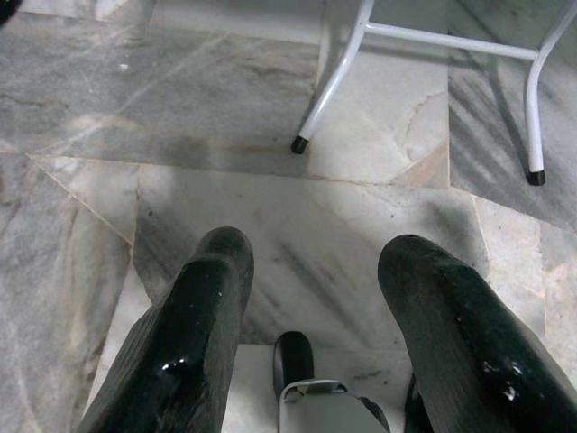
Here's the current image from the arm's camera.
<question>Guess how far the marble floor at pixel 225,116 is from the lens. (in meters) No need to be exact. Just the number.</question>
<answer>0.75</answer>
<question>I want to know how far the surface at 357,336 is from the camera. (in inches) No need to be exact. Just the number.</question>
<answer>26</answer>
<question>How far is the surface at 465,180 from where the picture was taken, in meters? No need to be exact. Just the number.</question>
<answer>0.76</answer>
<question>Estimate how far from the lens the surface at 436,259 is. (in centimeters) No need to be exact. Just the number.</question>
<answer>8</answer>
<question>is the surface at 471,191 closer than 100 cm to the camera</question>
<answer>Yes</answer>
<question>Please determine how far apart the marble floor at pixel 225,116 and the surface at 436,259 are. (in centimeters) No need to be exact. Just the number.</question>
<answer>72</answer>
